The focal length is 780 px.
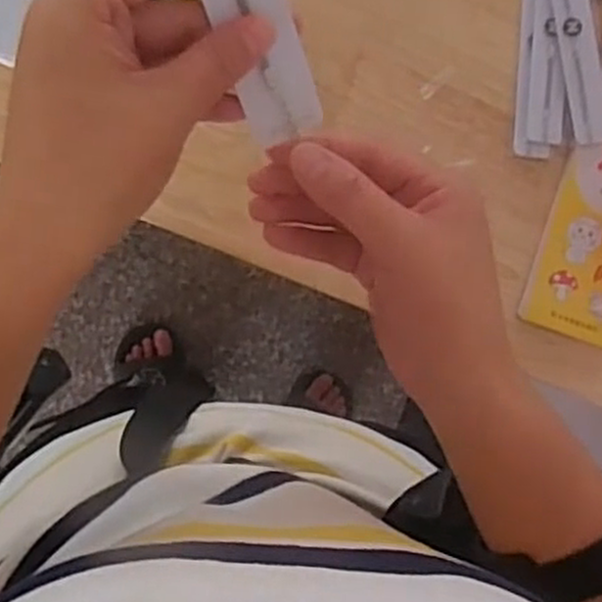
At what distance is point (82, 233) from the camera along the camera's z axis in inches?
10.26

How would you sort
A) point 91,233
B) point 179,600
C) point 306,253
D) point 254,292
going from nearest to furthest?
point 179,600, point 91,233, point 306,253, point 254,292

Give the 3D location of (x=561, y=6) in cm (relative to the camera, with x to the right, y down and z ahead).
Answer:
(20.6, -23.5, 61.7)

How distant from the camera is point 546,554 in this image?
1.105 ft

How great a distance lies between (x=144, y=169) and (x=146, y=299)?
40.56 inches

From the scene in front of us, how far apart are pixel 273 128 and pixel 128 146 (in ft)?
0.228

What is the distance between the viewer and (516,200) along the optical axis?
0.623m

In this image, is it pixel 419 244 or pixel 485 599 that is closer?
pixel 485 599

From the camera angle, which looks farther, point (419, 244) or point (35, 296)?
point (419, 244)

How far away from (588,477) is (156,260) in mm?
1024

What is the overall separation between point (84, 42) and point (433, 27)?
17.03 inches

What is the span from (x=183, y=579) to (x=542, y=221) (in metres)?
0.466

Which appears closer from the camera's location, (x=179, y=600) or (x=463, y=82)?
(x=179, y=600)

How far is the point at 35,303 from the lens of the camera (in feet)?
0.870

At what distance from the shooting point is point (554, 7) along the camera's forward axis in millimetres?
618

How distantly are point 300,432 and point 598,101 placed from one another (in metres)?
0.365

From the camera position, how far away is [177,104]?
26.7cm

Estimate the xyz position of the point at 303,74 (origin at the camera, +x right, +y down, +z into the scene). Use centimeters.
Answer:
(0.1, -8.9, 30.5)

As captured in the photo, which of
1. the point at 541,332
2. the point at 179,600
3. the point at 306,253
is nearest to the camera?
the point at 179,600

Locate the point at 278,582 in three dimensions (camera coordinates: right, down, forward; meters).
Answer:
(-0.007, 0.089, 0.250)

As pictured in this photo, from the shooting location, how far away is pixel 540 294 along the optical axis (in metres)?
0.611

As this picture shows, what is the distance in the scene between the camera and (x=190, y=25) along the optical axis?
0.282 meters

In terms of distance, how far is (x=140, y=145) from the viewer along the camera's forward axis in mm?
264
